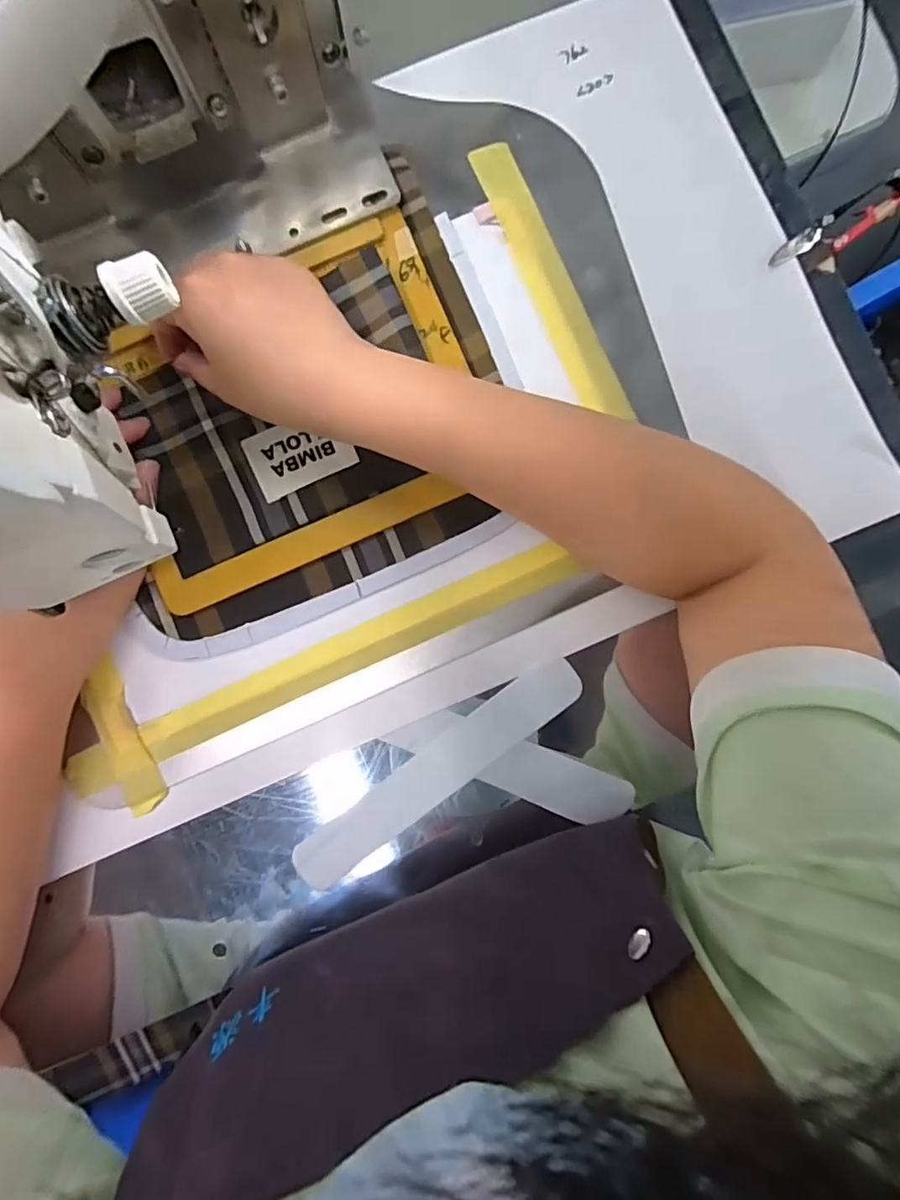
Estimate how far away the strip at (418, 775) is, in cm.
30.7
